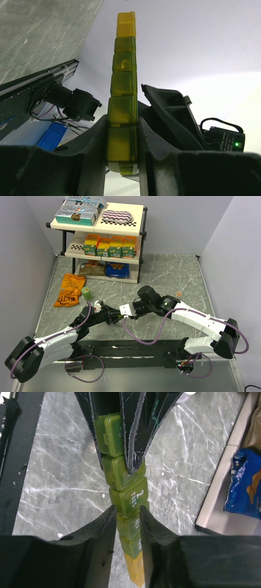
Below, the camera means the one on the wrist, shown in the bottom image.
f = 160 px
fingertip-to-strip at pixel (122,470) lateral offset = 0.3cm to the left
